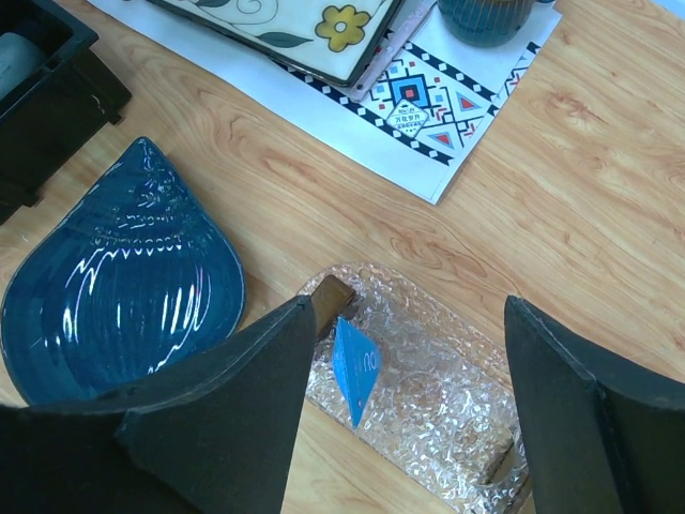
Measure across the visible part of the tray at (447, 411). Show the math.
True size ~ 11.7 cm
Edge pixels: (374, 449), (469, 324)
Apparent size = sqrt((469 - 374)**2 + (449 - 324)**2) = 157 px
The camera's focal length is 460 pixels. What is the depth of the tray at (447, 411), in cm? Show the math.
Distance = focal length * true size / apparent size = 460 * 11.7 / 157 = 34.3 cm
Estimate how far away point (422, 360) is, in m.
0.352
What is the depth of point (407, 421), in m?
0.342
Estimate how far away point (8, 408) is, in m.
0.041
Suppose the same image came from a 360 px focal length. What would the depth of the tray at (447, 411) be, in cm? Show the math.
Distance = focal length * true size / apparent size = 360 * 11.7 / 157 = 26.8 cm
